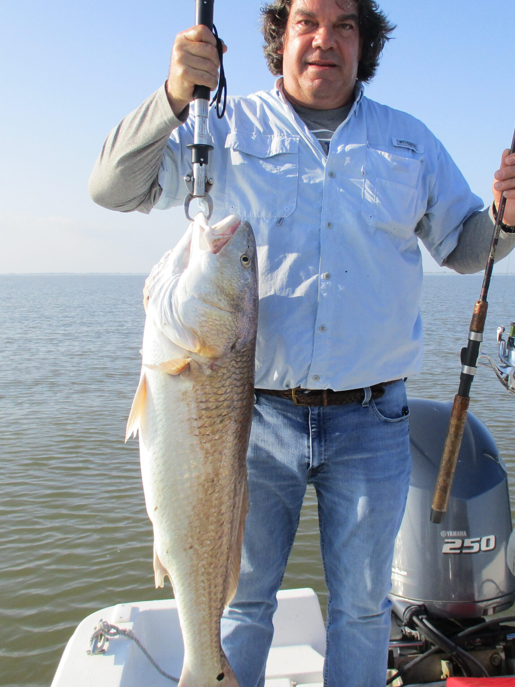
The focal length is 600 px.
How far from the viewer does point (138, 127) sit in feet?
6.90

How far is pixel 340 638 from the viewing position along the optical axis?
2.41 meters

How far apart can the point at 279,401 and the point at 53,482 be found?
23.6 feet

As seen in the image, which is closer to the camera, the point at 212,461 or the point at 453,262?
the point at 212,461

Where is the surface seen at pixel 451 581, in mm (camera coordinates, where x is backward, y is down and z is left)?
(-3309, 1317, -1077)

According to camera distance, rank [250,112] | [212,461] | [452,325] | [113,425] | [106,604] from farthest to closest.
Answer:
[452,325], [113,425], [106,604], [250,112], [212,461]

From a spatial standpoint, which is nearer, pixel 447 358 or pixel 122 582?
pixel 122 582

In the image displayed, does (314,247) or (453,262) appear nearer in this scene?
(314,247)

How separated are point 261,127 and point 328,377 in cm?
106

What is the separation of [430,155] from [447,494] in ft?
5.46

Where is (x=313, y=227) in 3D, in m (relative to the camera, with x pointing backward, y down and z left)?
(-2.33, -0.46, -0.22)

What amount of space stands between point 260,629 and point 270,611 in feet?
0.25

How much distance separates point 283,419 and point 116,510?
6.03 m

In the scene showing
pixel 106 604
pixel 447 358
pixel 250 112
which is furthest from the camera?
pixel 447 358

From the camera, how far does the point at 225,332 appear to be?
6.95 ft

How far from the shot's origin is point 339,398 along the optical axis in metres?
2.33

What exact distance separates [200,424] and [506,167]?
1602mm

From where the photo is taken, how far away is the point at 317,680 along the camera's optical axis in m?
3.28

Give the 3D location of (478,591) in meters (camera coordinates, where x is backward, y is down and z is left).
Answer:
(-3.30, 1.37, -1.23)

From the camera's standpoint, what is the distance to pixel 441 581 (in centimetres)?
332

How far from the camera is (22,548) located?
6.91 meters

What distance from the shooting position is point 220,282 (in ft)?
6.97

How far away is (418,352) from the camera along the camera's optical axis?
8.24 feet
